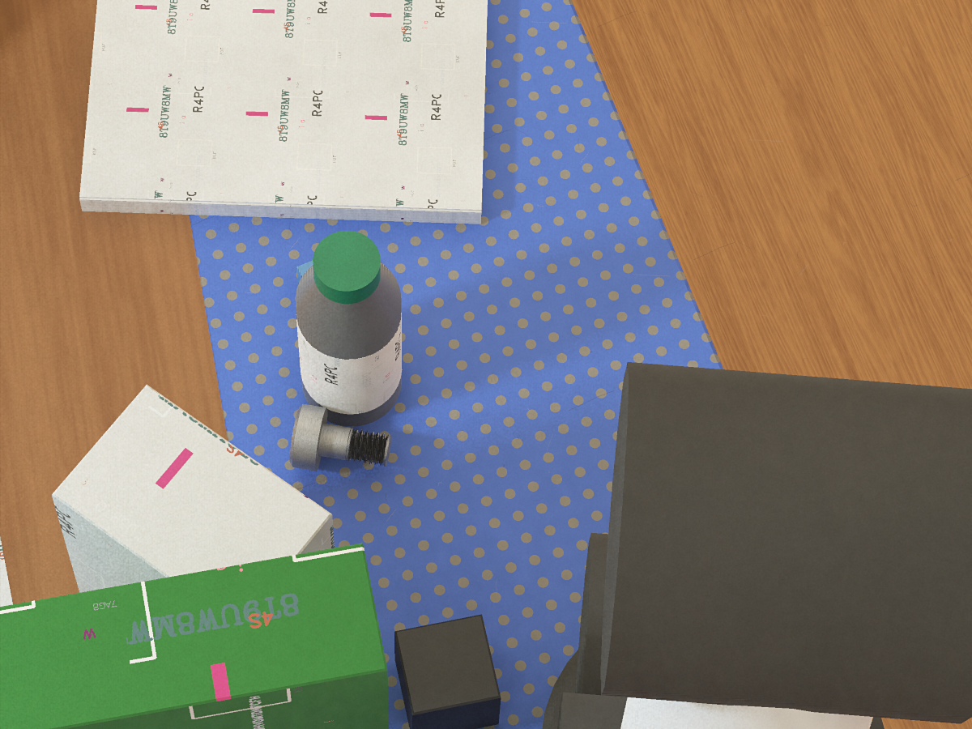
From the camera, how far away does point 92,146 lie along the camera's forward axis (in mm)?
1493

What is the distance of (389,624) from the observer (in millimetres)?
1408

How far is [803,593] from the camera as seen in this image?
3.082 ft

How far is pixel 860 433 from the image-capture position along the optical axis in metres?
0.954

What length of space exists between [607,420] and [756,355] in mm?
694

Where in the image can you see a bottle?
(349,330)

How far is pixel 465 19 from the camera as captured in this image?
1528 millimetres

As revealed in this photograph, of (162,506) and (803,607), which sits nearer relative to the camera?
(803,607)

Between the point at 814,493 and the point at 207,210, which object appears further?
the point at 207,210

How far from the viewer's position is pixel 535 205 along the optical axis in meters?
1.501

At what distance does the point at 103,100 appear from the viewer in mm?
1504

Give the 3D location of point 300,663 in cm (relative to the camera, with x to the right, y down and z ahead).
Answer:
(-6.6, 10.7, 108.9)

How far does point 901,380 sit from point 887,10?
0.301 meters

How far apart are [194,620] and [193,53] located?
0.491m

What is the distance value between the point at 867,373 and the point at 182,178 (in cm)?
77.2

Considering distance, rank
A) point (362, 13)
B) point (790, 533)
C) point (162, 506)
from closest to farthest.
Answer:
point (790, 533) → point (162, 506) → point (362, 13)

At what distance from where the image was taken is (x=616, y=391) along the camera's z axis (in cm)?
146.0

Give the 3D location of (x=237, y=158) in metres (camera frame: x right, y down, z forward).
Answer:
(-0.122, -0.101, 1.492)
